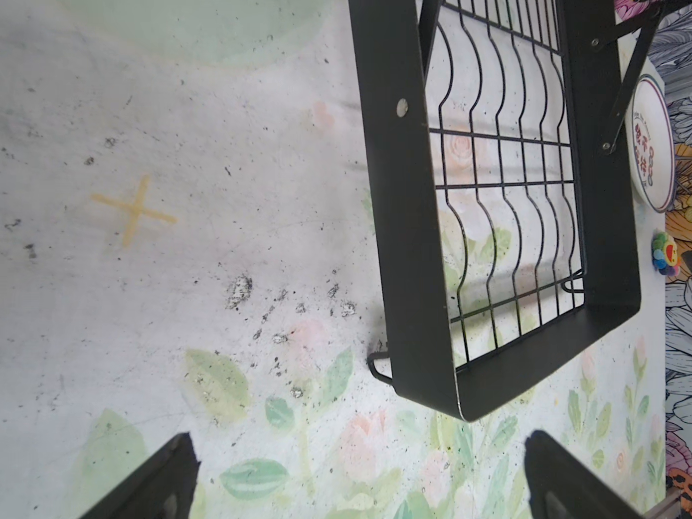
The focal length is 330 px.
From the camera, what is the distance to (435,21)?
0.160 m

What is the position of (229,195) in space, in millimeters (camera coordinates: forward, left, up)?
(183, 62, 32)

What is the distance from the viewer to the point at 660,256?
1.744 ft

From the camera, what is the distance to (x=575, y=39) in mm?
332

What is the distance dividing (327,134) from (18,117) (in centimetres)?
14.2

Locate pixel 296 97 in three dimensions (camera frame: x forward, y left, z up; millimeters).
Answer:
(206, 29, 92)

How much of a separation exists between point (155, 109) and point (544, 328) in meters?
0.331

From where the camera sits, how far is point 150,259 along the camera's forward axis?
16.3cm

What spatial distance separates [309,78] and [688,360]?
2.646 ft

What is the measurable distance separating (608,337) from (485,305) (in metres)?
0.277

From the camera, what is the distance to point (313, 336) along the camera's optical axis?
20.4 centimetres

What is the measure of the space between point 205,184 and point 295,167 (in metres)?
0.052

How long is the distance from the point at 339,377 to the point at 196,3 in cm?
20.9

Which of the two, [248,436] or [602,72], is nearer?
[248,436]

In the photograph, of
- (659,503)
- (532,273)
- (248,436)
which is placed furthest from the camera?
(659,503)

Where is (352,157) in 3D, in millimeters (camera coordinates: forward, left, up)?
(224, -5, 64)

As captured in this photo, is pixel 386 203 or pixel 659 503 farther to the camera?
pixel 659 503

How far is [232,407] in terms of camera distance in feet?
0.587

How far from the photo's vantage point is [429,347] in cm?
17.0

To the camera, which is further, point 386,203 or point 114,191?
point 386,203

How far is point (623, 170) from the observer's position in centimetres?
31.1

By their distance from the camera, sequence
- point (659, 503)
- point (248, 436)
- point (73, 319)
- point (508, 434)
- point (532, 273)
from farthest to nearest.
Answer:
point (659, 503), point (532, 273), point (508, 434), point (248, 436), point (73, 319)

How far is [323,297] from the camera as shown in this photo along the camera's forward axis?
0.209 metres
